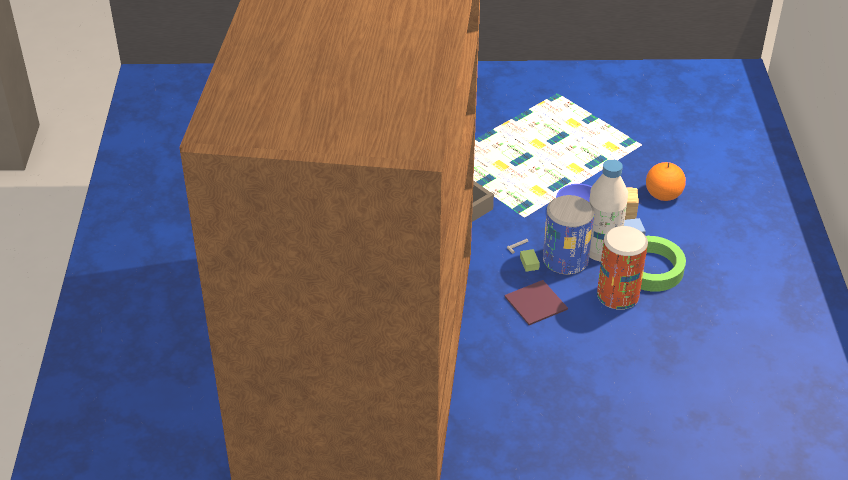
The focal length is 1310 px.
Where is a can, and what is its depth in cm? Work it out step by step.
Location: (568, 234)
Edge pixels: (564, 273), (571, 195)
Size in pixels = sqrt((571 - 564)^2 + (273 - 195)^2) = 78 px
Real size: about 12.6 cm
Distance = focal length * real size / size in pixels = 1310 * 12.6 / 78 = 211.6 cm
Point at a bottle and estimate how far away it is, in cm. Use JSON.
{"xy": [607, 204], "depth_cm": 202.7}
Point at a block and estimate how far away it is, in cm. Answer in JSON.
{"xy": [529, 260], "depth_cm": 208.8}
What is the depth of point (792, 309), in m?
2.029
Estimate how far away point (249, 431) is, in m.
1.679
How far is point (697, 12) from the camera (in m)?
2.511
